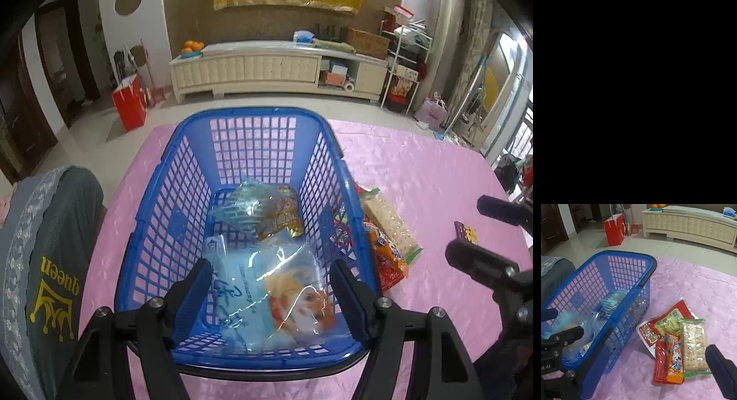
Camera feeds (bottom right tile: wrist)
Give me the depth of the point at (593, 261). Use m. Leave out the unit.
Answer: 0.331
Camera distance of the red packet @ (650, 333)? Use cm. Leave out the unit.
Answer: 28.1
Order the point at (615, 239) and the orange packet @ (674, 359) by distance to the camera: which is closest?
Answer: orange packet @ (674, 359)
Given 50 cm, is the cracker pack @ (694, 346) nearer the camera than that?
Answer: Yes
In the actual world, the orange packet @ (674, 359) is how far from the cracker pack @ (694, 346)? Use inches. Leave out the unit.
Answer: 2.3
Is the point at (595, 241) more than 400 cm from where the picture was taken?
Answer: No
